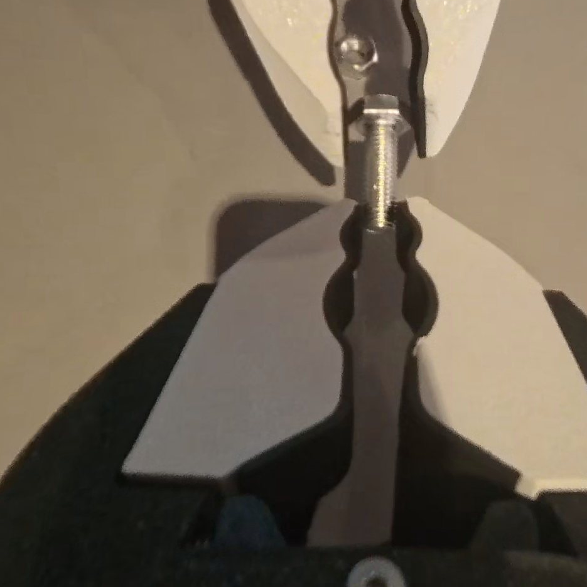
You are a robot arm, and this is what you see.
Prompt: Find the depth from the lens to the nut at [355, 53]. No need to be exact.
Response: 20 centimetres

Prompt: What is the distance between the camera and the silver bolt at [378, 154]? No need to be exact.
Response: 13 centimetres

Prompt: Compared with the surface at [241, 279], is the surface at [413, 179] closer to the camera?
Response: no

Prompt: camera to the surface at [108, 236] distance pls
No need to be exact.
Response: 20 centimetres

